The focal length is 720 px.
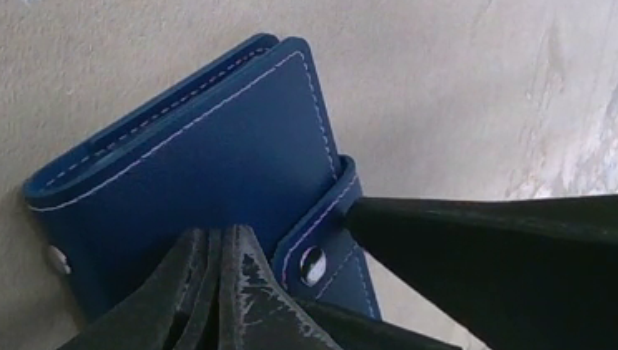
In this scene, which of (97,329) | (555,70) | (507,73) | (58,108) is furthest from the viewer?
(555,70)

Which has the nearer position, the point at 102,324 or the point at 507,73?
the point at 102,324

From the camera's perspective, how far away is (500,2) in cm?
26.8

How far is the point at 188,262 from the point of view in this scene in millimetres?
116

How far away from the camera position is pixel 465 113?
26.2 cm

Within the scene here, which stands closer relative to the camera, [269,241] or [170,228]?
[170,228]

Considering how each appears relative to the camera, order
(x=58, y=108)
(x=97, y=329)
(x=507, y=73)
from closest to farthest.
(x=97, y=329) → (x=58, y=108) → (x=507, y=73)

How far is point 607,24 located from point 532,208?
24.0 cm

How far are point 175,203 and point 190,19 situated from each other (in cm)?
4.2

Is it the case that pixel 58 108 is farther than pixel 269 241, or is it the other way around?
pixel 269 241

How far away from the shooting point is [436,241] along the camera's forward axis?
0.165 meters

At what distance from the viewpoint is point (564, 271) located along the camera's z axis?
14.6cm

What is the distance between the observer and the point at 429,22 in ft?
0.764

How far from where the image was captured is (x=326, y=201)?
18.0 cm

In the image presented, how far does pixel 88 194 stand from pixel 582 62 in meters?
0.270

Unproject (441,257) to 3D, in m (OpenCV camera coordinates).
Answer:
(0.030, 0.019, 0.169)

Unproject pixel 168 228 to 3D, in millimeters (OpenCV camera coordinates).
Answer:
(-30, 11, 148)

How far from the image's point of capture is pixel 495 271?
15.9cm

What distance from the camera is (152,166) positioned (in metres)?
0.143

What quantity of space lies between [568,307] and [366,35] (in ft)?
0.314

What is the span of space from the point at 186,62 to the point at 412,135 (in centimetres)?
9.9

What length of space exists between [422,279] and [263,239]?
0.133 ft

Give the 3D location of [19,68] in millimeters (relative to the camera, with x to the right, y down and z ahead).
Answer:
(-54, -20, 129)
